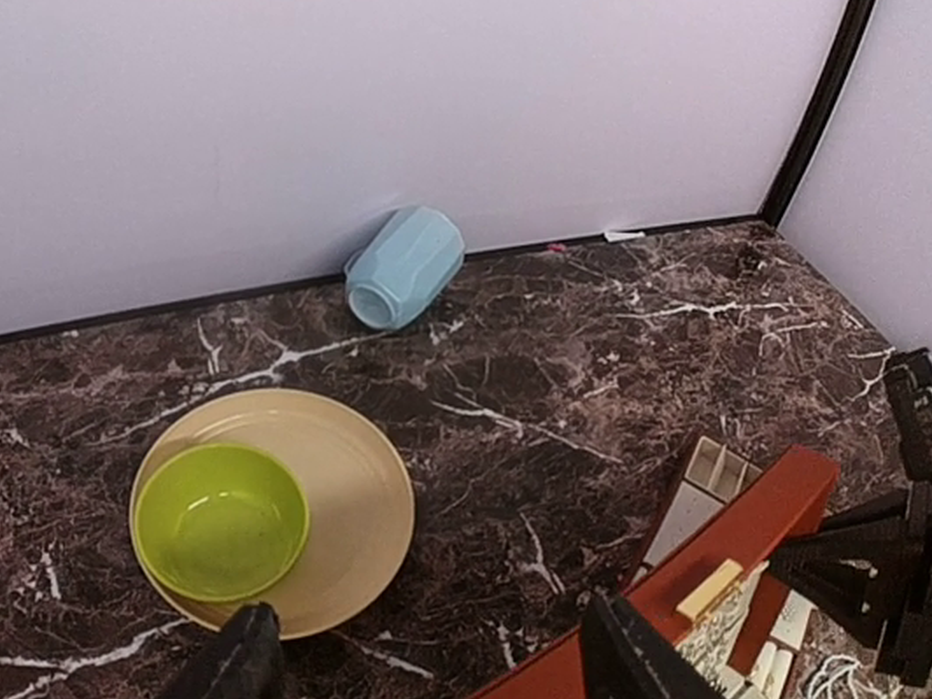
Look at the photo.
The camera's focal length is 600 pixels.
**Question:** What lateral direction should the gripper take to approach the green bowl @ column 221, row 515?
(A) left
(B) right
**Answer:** A

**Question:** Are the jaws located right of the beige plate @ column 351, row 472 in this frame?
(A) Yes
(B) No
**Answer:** A

